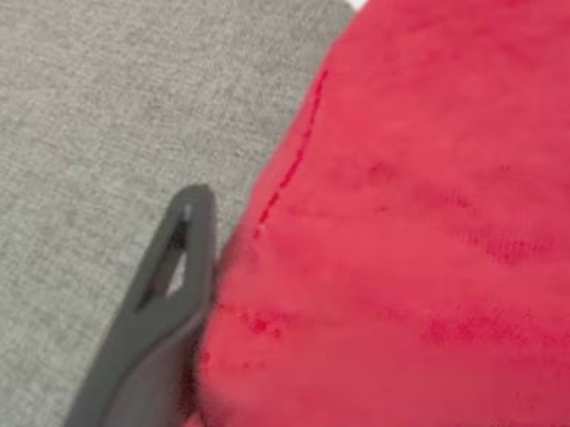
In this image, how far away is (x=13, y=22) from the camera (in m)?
0.184

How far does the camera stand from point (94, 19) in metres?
0.169

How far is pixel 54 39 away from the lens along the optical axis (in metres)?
0.173

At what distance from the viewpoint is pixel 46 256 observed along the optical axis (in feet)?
0.454

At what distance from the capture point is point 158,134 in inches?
5.56

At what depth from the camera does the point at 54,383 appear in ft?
0.407

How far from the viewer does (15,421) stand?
124 millimetres
